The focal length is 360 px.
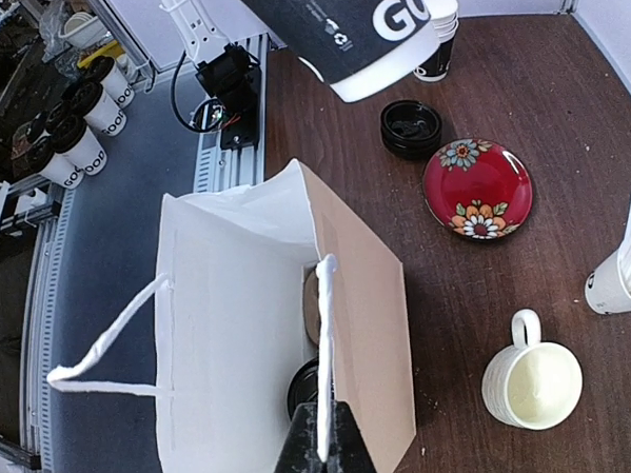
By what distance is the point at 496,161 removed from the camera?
0.460m

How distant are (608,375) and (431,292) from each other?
277mm

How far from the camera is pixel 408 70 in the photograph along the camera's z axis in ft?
0.461

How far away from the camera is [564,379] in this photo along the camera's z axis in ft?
0.999

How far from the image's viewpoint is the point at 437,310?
1.387 feet

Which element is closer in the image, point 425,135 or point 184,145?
point 425,135

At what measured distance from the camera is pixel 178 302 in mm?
235

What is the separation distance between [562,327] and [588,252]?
0.114 m

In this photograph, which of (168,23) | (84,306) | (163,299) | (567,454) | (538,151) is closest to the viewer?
(163,299)

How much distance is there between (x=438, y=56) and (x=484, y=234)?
290mm

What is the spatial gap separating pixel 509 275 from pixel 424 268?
115 mm

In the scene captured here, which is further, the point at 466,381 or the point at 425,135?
the point at 425,135

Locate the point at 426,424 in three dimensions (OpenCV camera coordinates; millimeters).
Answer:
(131, 225, 374)

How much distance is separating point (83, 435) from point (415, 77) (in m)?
0.847

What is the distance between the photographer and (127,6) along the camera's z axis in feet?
1.882

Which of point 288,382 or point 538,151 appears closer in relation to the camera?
point 288,382

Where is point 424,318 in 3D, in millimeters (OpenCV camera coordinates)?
(134, 102, 423)

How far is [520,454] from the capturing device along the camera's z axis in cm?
32.9

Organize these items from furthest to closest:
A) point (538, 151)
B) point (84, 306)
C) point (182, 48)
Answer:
point (182, 48)
point (84, 306)
point (538, 151)

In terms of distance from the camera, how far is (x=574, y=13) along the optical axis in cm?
55.4

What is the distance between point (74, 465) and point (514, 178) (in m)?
0.854

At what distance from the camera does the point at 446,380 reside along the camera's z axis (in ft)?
1.275

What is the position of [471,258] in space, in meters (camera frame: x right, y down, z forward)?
(0.202, 0.029, 0.434)
